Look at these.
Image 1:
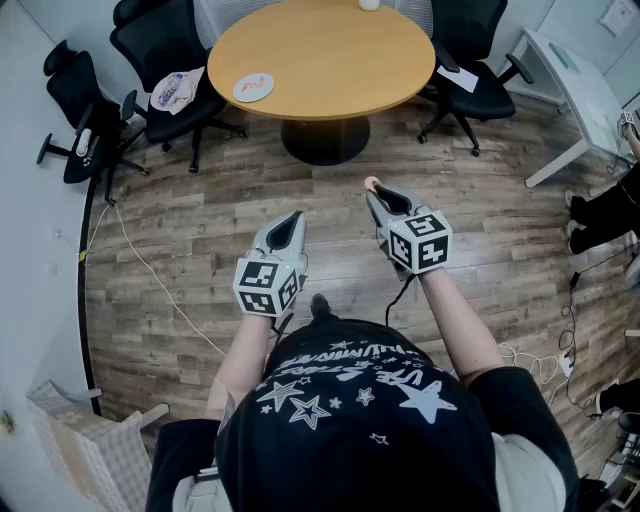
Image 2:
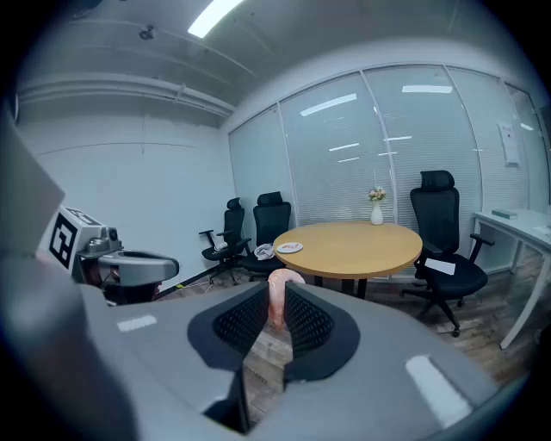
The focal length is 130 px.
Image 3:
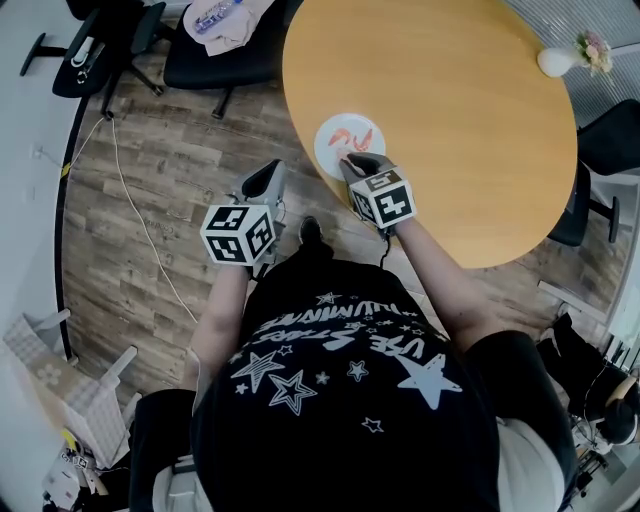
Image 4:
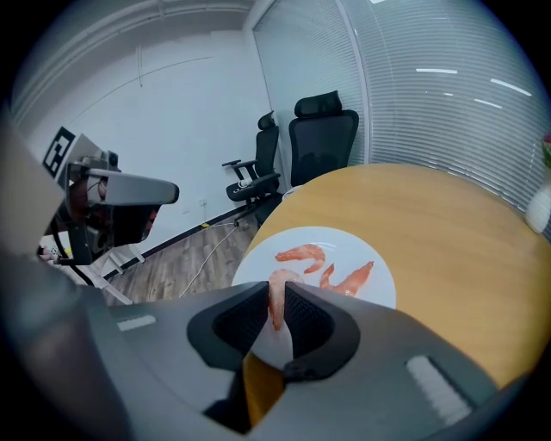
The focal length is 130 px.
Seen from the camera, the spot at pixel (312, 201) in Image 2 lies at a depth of 1.43m.
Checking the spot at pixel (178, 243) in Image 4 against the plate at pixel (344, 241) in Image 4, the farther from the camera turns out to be the spot at pixel (178, 243) in Image 4.
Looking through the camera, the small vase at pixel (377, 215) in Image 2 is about 0.90m away.
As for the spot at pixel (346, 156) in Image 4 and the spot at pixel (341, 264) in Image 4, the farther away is the spot at pixel (346, 156) in Image 4.
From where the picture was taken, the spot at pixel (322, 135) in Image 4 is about 0.74m away.
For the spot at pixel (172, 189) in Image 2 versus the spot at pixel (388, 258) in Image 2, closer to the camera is the spot at pixel (388, 258) in Image 2.
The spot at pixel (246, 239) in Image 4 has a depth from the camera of 1.31m.
